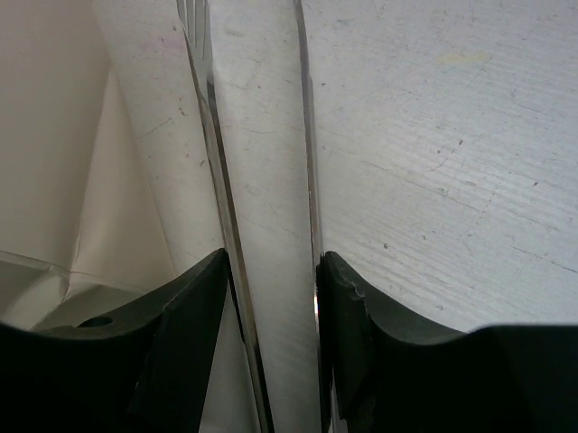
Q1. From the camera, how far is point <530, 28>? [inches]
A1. 6.6 in

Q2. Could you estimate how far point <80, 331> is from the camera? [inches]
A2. 2.7 in

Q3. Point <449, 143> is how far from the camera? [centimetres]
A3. 15.8 cm

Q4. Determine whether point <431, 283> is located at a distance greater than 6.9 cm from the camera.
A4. Yep

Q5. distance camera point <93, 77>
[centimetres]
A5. 19.9 cm

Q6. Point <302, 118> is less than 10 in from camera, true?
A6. Yep

